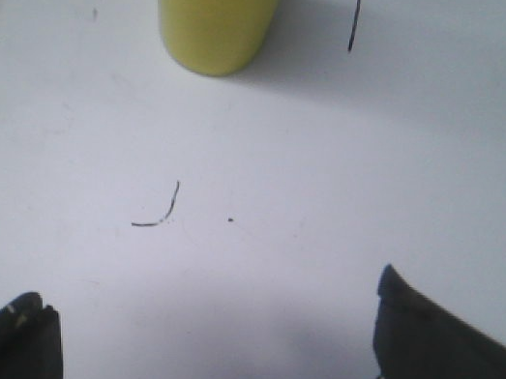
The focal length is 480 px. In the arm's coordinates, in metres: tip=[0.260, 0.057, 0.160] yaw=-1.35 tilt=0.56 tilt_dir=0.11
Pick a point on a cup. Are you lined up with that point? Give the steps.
Cup: at (215, 15)
Spot straight below the gripper: (197, 306)
Error right in the picture ≈ 0.009 m
Error up in the picture ≈ 0.134 m
Picture right, in the arm's axes = (cos(yaw), sin(yaw)) = (cos(-1.35), sin(-1.35)) = (0.219, -0.976)
Picture up, in the arm's axes = (-sin(yaw), cos(yaw)) = (0.976, 0.219)
Move = error right * picture right + error up * picture up = 0.009 * (0.219, -0.976) + 0.134 * (0.976, 0.219) = (0.133, 0.021) m
New position = tip + move = (0.260, 0.057) + (0.133, 0.021) = (0.393, 0.078) m
Distance to move = sqrt(0.133^2 + 0.021^2) = 0.135 m
Lined up (within 0.02 m)? 0.135 >= 0.02, so no
